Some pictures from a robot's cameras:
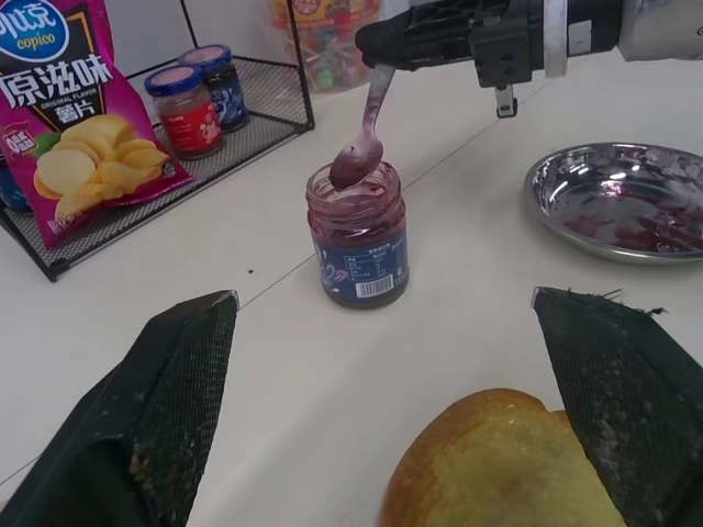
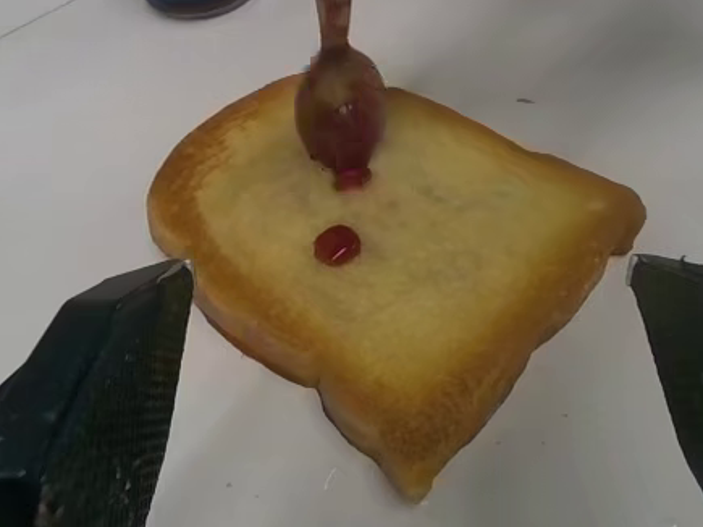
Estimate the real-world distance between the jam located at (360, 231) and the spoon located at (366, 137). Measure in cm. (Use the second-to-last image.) About 5.2 cm.
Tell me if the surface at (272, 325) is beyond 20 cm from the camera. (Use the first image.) Yes.
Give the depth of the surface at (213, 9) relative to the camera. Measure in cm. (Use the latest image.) About 30.2 cm.
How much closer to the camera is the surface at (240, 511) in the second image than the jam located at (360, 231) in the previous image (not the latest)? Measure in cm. 6.9 cm.
